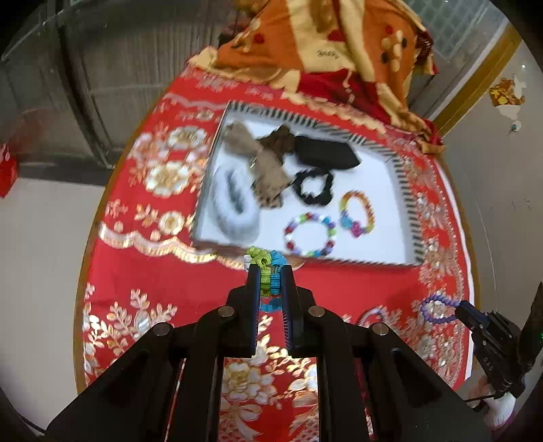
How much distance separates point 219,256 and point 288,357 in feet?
0.461

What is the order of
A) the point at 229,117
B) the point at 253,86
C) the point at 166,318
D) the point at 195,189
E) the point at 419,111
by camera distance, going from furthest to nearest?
1. the point at 419,111
2. the point at 253,86
3. the point at 229,117
4. the point at 195,189
5. the point at 166,318

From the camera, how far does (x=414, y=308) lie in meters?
0.263

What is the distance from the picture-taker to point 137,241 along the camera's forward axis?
21.0 cm

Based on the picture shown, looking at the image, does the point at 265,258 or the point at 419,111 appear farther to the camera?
the point at 419,111

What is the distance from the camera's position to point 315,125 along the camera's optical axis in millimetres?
321

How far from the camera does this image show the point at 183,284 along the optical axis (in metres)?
0.208

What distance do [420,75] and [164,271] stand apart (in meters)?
0.977

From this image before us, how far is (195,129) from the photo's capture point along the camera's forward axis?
0.295m

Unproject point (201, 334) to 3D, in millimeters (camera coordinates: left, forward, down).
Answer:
(23, 61, 37)

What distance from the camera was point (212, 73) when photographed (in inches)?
14.68

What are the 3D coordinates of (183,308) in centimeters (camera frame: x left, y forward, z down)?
(9.1, 19.7, 9.2)

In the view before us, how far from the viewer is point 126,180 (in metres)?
0.224

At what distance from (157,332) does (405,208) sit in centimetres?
38.7

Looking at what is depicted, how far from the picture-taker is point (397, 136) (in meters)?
0.452

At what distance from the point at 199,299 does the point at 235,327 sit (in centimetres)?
15.6

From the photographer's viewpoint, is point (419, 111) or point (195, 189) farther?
point (419, 111)

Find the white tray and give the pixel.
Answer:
(373, 258)
